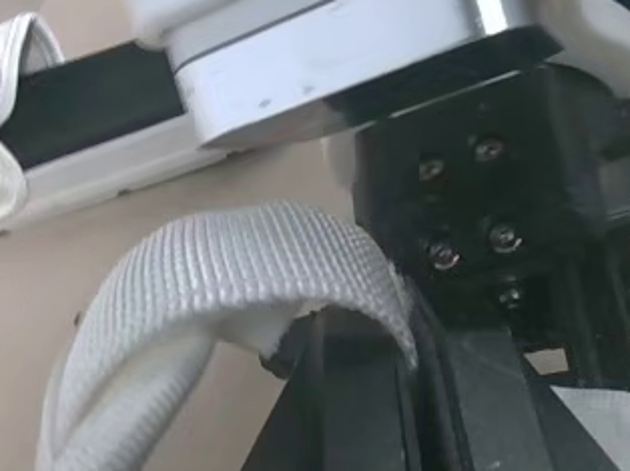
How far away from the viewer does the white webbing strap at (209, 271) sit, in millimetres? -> 82
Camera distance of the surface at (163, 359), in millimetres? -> 81
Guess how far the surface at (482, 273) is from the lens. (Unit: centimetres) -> 11.8
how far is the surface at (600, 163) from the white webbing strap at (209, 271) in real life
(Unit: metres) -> 0.068
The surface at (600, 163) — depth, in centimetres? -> 12.1
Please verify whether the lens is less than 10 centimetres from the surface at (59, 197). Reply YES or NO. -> NO.
